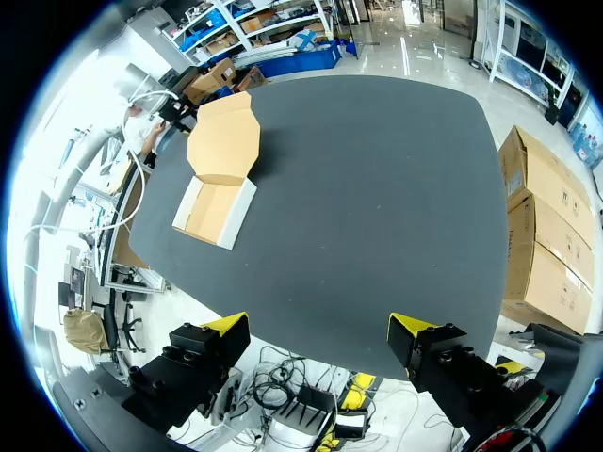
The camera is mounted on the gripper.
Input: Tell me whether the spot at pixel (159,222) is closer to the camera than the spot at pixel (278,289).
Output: no
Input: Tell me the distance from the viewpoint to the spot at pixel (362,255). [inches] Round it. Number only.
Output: 12
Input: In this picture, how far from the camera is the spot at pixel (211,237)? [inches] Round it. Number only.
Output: 16
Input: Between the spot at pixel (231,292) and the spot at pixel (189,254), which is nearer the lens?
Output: spot at pixel (231,292)
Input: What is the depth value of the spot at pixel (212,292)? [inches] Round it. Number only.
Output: 14
